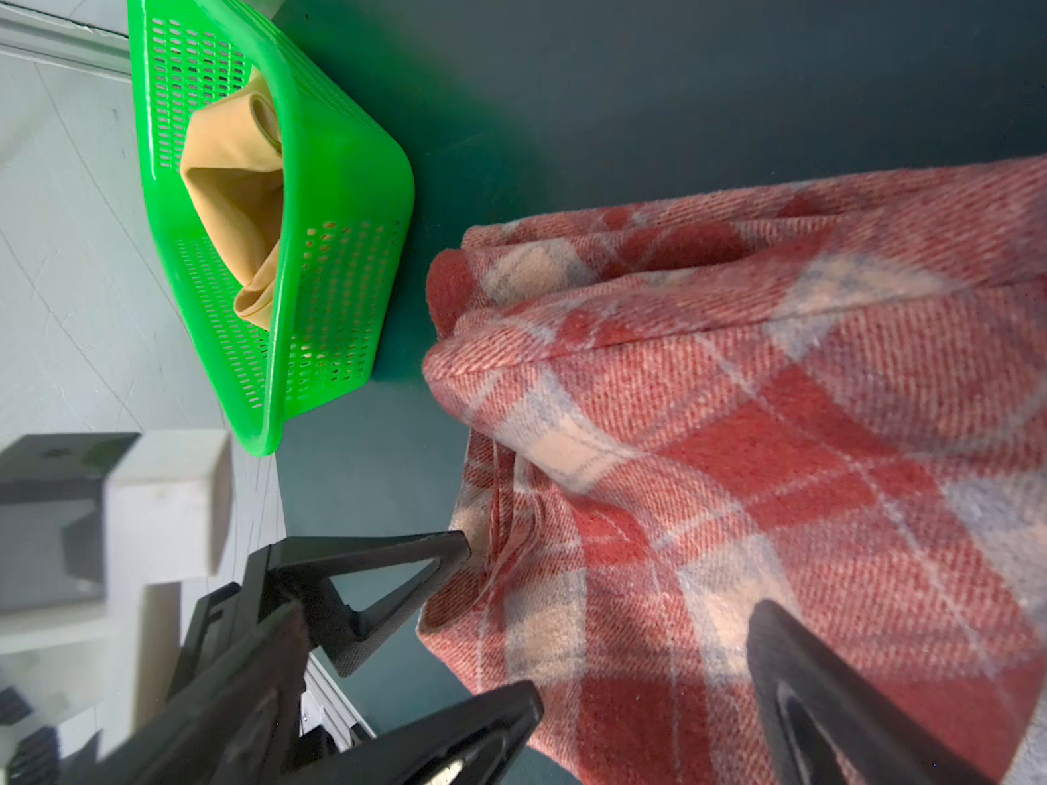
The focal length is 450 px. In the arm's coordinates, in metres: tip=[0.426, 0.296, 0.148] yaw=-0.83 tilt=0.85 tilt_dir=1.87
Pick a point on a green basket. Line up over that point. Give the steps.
Green basket: pixel (345, 217)
Going straight down, the gripper lands at: (680, 515)
Error right in the image: about -0.206 m
Error up in the image: about 0.113 m
Image right, in the arm's axes = (cos(yaw), sin(yaw)) = (cos(-0.83), sin(-0.83)) = (0.675, -0.738)
Image up, in the arm's axes = (-sin(yaw), cos(yaw)) = (0.738, 0.675)
Move = error right * image right + error up * image up = -0.206 * (0.675, -0.738) + 0.113 * (0.738, 0.675) = (-0.056, 0.228) m
Goal = tip + move = (0.426, 0.296) + (-0.056, 0.228) = (0.370, 0.524) m
Length of the move = sqrt((-0.056)^2 + 0.228^2) = 0.235 m
Lined up before the move (within 0.02 m)? 0.235 >= 0.02, so no
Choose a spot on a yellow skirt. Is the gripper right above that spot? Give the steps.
Yellow skirt: pixel (229, 195)
Going straight down, the gripper lands at: (680, 515)
Error right in the image: about -0.245 m
Error up in the image: about 0.122 m
Image right, in the arm's axes = (cos(yaw), sin(yaw)) = (cos(-0.83), sin(-0.83)) = (0.675, -0.738)
Image up, in the arm's axes = (-sin(yaw), cos(yaw)) = (0.738, 0.675)
Move = error right * image right + error up * image up = -0.245 * (0.675, -0.738) + 0.122 * (0.738, 0.675) = (-0.075, 0.263) m
Goal = tip + move = (0.426, 0.296) + (-0.075, 0.263) = (0.351, 0.559) m
Length of the move = sqrt((-0.075)^2 + 0.263^2) = 0.273 m
Lined up (within 0.02 m)? 0.273 >= 0.02, so no
